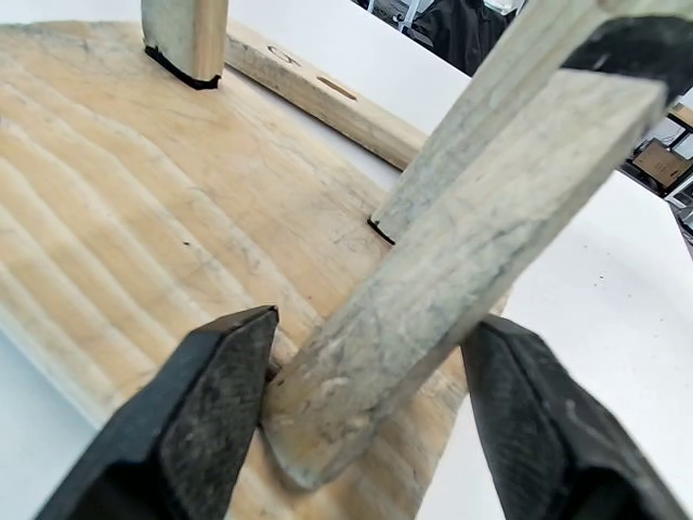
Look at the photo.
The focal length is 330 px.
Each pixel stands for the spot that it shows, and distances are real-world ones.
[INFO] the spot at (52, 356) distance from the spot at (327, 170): 13 cm
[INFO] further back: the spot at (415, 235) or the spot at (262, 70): the spot at (262, 70)
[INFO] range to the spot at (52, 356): 8 cm
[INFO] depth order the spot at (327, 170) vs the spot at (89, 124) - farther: the spot at (327, 170)
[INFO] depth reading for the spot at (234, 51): 21 cm
